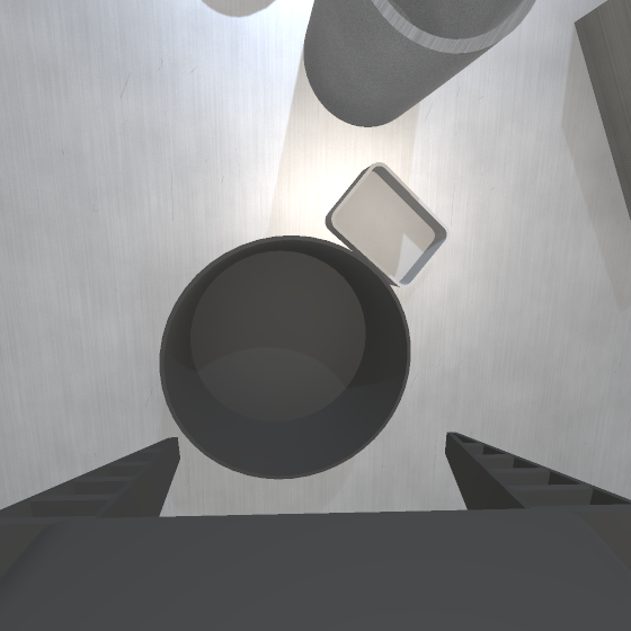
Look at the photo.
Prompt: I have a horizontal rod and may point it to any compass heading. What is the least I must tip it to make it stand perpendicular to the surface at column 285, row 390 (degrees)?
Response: 90°

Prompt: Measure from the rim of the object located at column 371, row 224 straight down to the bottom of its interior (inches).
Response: 0.6 inches

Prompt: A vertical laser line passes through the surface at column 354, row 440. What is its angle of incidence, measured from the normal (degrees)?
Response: 89°

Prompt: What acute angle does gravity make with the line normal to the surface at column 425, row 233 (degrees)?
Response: 1°

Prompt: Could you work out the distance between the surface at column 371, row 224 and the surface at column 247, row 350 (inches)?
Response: 4.3 inches

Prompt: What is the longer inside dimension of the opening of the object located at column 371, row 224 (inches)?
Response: 2.4 inches

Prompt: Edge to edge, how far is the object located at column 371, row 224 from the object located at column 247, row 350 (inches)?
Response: 0.4 inches

